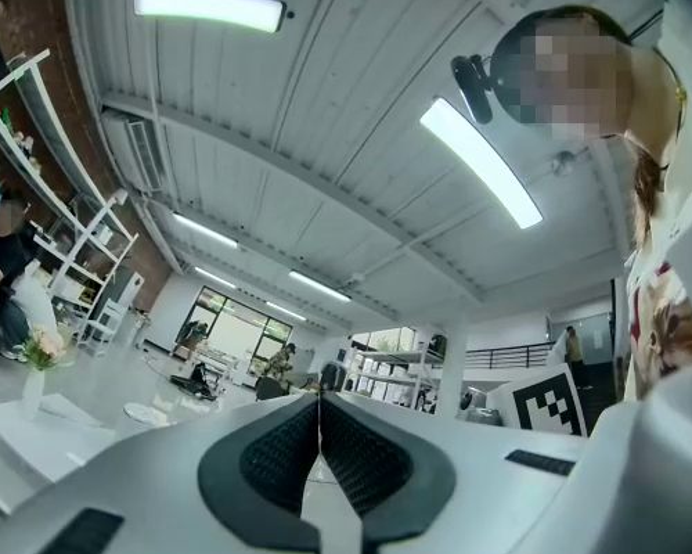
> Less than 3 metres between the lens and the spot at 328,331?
no
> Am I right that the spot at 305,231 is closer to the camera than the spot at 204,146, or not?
no
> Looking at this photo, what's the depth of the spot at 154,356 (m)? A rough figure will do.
3.7 metres
